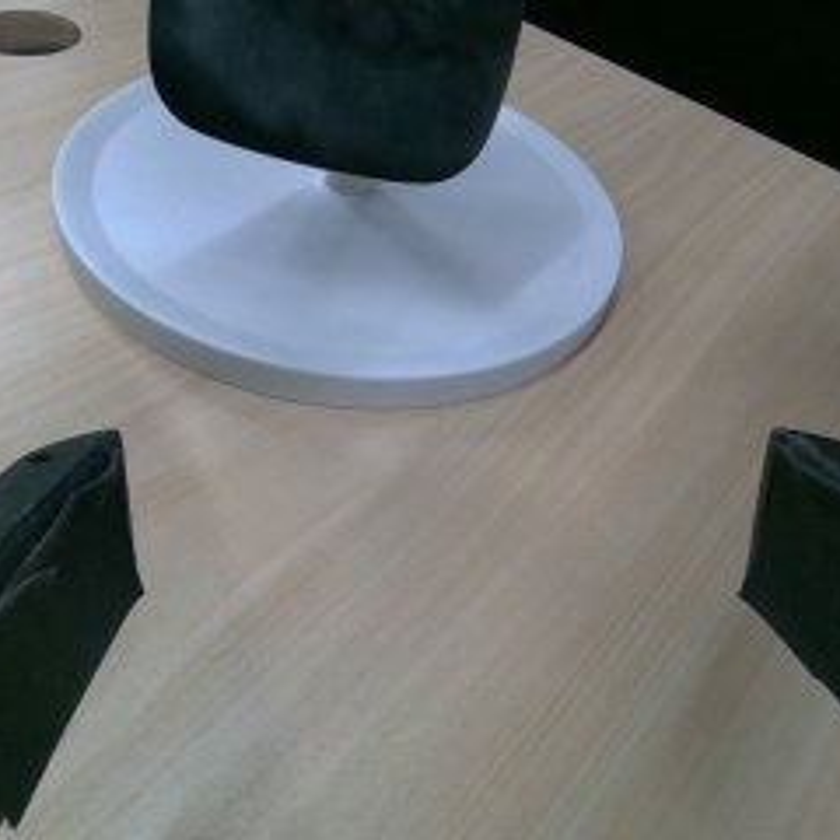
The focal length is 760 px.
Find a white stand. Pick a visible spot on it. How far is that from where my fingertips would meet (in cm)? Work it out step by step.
Where the fingertips would meet: pixel (432, 470), depth ≈ 11.4 cm
White stand: pixel (337, 288), depth ≈ 24.3 cm
Ahead = object depth - fingertip depth = 24.3 - 11.4 = 12.9 cm
Right of the fingertips ≈ -1.9 cm
Down from the fingertips ≈ -4.9 cm
Total distance = √(ahead² + right² + down²) = √(12.9² + (-1.9)² + (-4.9)²) = 13.9 cm
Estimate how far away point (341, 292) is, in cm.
24.2
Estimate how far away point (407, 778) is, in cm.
15.8
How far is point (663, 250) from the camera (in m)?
0.304
